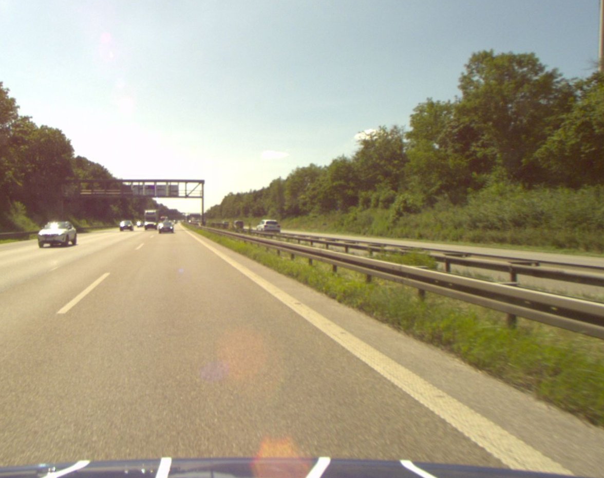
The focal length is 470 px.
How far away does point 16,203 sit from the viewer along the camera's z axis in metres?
53.2

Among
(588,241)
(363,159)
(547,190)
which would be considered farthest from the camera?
(363,159)

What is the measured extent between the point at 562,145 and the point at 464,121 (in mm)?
15799

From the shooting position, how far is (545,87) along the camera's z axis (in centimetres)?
4910

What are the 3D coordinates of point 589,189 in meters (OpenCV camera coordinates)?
(17.53, -3.31, 37.29)

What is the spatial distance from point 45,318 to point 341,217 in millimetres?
73239

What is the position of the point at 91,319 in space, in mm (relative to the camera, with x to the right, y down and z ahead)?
(-3532, 1372, 7232)

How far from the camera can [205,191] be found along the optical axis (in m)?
73.7

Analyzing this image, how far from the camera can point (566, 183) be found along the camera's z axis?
42.0 metres

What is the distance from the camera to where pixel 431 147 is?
57155mm

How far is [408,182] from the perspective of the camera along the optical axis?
233 feet

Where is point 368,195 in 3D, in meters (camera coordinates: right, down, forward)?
(8.86, -6.89, 79.03)

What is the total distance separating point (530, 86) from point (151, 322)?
155 feet

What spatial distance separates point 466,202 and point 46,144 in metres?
56.8

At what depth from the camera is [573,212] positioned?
36946 mm

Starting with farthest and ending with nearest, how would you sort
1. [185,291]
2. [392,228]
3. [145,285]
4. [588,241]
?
[392,228] > [588,241] > [145,285] > [185,291]

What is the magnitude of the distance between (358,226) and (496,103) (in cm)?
2527

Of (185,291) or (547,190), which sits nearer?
(185,291)

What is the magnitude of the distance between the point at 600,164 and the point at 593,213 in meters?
14.7

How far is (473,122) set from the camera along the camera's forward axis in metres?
55.8

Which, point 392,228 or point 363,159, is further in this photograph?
point 363,159

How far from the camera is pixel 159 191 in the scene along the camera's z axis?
72277mm

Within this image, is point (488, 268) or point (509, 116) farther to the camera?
point (509, 116)
